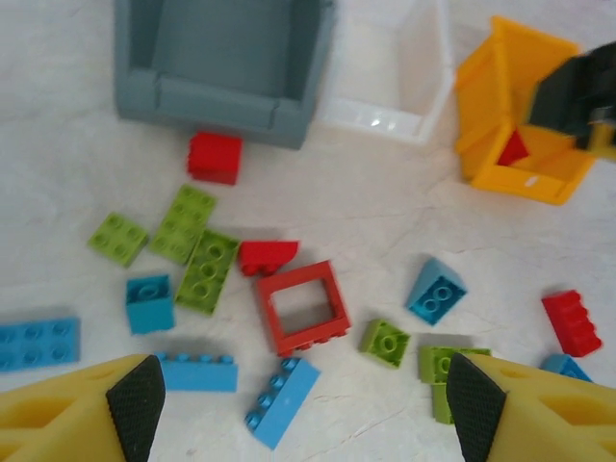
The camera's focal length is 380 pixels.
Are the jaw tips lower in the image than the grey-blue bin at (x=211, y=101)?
yes
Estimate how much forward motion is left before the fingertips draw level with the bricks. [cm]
about 18.4 centimetres
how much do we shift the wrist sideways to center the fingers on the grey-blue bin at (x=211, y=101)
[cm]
left: 7.2 centimetres
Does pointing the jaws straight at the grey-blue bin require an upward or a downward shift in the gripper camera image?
up
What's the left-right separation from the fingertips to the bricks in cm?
left: 7.6 centimetres
